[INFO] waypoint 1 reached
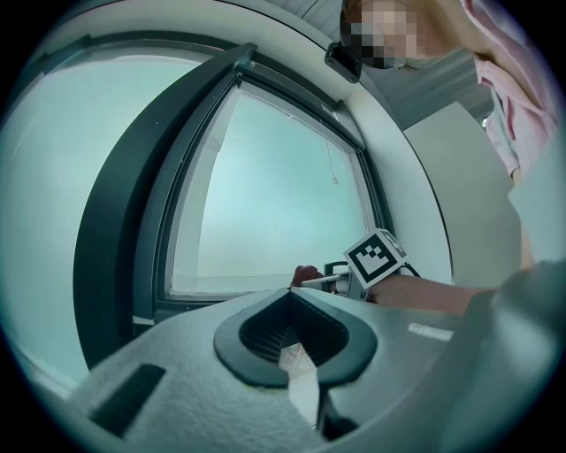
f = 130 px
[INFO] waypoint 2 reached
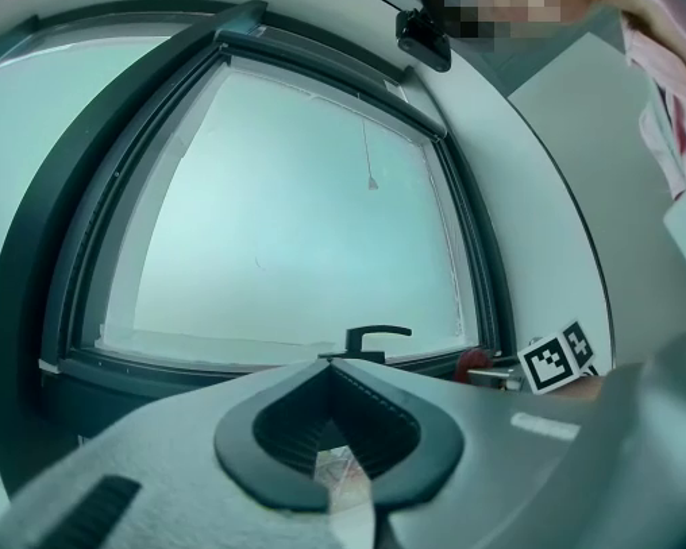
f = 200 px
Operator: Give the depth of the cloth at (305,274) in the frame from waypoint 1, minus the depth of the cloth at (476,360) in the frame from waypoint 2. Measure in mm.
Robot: -41 mm
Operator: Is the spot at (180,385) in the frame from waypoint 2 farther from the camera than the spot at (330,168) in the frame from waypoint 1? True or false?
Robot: False
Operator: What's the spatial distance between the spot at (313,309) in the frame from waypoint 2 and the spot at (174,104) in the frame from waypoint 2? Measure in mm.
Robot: 473 mm
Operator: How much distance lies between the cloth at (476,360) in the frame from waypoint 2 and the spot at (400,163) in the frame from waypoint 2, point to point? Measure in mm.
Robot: 577 mm
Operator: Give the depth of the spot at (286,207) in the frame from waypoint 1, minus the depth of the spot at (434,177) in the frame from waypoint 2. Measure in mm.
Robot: -278 mm
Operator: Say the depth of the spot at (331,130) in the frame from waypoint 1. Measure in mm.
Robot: 588 mm
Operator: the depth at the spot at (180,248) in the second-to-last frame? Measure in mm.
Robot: 219 mm
